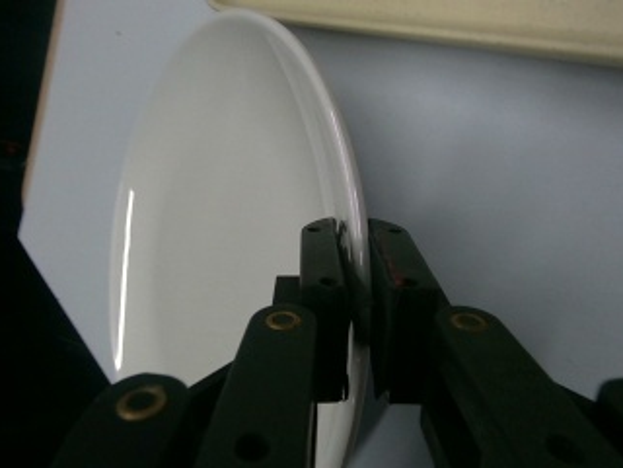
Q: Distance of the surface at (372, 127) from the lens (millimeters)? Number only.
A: 143
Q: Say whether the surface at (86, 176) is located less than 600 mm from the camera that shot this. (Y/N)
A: Y
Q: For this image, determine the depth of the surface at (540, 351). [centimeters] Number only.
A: 10.8
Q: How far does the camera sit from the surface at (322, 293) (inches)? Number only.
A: 3.1
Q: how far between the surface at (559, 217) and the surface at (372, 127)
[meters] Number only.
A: 0.064
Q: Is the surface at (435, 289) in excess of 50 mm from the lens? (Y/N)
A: Y
